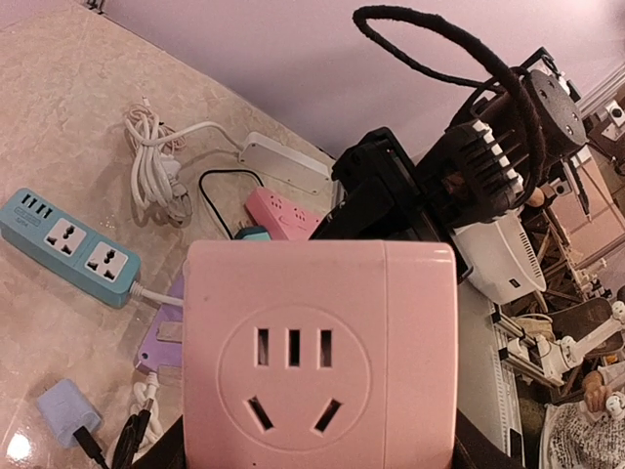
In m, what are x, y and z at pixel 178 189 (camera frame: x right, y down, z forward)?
(-0.158, -0.054, 0.380)

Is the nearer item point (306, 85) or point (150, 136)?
point (150, 136)

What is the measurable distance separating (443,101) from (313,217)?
1.349 feet

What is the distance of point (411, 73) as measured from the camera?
644mm

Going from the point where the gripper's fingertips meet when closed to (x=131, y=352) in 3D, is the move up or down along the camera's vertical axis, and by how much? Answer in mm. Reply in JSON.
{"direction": "down", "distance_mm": 63}

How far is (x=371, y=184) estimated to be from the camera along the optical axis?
178 mm

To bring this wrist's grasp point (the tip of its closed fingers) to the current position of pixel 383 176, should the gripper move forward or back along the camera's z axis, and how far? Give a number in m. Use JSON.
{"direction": "forward", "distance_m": 0.083}

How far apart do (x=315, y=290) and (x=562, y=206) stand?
479.6cm

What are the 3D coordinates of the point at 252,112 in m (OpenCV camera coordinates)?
(-0.121, -0.242, 0.649)

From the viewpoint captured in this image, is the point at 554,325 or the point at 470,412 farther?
the point at 554,325

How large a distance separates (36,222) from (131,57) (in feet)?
1.336

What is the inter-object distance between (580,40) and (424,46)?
380mm

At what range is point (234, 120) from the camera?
0.598 meters

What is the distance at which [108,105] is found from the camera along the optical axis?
1.402 ft

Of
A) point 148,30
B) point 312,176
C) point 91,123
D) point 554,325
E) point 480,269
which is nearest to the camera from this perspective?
point 91,123

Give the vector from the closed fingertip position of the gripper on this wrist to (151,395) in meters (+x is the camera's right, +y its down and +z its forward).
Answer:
(-0.145, 0.091, 0.167)

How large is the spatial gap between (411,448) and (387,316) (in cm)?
3.0

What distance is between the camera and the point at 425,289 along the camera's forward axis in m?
0.067

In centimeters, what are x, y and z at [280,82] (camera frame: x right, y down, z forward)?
(-7.1, -32.9, 69.4)

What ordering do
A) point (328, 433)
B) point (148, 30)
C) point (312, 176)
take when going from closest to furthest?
point (328, 433) < point (312, 176) < point (148, 30)

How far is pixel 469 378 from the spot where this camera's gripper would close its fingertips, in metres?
0.656

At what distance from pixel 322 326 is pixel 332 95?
0.714 metres

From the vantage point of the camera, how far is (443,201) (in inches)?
5.53

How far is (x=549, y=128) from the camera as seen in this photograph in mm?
158

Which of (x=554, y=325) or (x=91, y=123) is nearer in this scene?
(x=91, y=123)

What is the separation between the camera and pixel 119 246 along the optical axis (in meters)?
0.311

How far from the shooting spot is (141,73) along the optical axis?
0.506m
